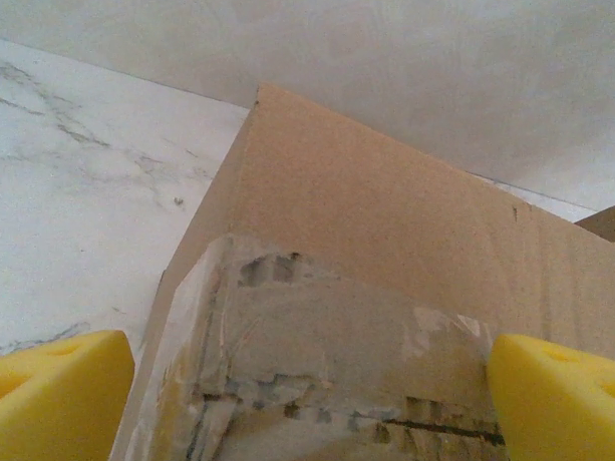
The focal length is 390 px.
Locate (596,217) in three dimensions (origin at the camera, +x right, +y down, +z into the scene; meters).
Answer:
(0.192, -0.008, 0.259)

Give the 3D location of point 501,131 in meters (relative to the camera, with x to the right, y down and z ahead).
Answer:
(0.171, -0.087, 0.345)

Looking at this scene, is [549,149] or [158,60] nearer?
[158,60]

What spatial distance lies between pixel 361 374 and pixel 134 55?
259mm

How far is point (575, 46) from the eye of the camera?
26.1 cm

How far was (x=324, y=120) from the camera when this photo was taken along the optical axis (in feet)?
0.307

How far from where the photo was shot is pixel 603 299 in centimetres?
12.1

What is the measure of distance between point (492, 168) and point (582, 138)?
0.080 meters

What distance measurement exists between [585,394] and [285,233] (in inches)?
2.29

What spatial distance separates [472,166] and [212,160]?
0.263 m

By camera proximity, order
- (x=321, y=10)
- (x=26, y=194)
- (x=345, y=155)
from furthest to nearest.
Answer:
(x=321, y=10) → (x=26, y=194) → (x=345, y=155)

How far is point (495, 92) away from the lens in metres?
0.299

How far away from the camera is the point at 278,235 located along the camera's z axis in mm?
76

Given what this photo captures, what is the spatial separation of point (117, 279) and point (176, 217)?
0.165ft

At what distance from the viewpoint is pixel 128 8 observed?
0.224 metres

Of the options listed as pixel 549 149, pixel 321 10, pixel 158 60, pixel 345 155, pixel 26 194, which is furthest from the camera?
pixel 549 149

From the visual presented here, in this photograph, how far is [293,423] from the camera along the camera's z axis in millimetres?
65

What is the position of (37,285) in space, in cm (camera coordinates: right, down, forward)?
(-13.7, 2.8, 19.6)

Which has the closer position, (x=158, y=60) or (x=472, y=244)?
(x=472, y=244)

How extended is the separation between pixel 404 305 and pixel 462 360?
0.018 m

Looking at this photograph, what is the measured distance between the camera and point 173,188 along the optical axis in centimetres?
25.0

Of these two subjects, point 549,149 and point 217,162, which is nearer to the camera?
point 217,162

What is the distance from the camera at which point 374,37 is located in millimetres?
249
